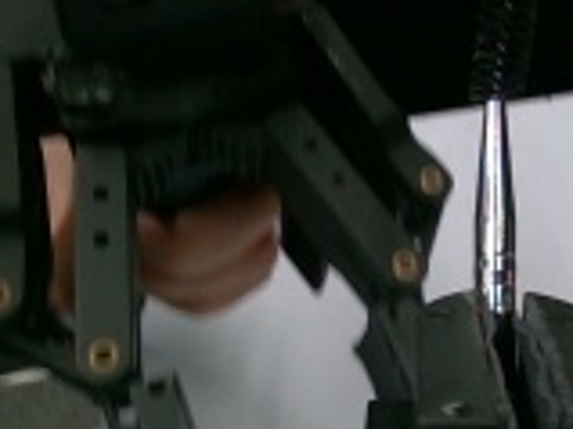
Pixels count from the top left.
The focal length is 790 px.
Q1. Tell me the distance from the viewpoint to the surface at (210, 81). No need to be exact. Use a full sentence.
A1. Seen from the camera, the surface at (210, 81) lies at a depth of 7in.

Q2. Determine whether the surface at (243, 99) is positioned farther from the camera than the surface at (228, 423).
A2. Nope.

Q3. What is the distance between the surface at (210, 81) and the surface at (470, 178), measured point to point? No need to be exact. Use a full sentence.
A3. As the crow flies, the surface at (210, 81) to the surface at (470, 178) is 11in.

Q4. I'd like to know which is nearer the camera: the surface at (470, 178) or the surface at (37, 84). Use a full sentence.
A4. Of the two, the surface at (470, 178) and the surface at (37, 84), the one nearest the camera is the surface at (37, 84).

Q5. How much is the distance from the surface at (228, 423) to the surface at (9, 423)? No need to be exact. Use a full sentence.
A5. The vector from the surface at (228, 423) to the surface at (9, 423) has a length of 39in.

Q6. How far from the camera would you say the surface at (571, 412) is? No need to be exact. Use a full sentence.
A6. The surface at (571, 412) has a depth from the camera of 3in.

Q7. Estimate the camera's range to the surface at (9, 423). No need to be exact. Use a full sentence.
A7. In this image, the depth of the surface at (9, 423) is roughly 48in.

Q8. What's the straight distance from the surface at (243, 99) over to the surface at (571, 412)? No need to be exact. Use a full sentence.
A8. Between the surface at (243, 99) and the surface at (571, 412), the distance is 5in.

